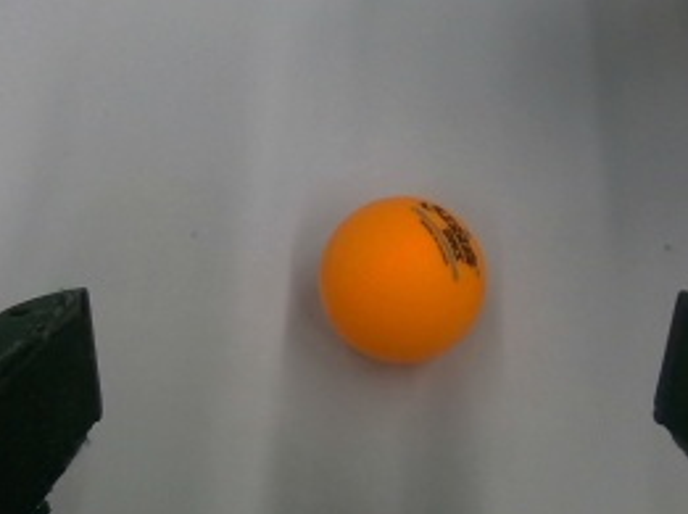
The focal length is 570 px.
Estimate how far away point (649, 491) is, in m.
0.14
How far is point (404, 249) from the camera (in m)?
0.13
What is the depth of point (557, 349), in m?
0.15
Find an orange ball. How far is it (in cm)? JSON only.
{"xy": [401, 270], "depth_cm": 12.5}
